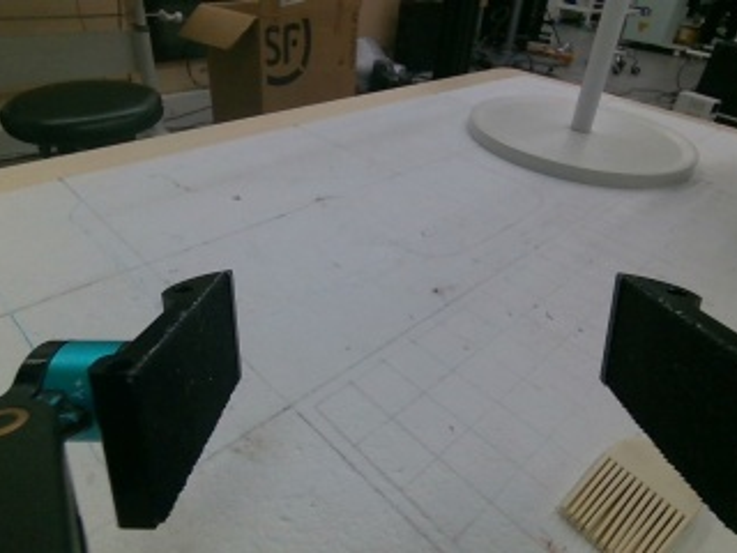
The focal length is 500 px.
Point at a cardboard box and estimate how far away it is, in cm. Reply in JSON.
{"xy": [282, 51], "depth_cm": 167.3}
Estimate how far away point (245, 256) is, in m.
0.28
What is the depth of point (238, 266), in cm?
27.3
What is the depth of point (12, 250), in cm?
26.8
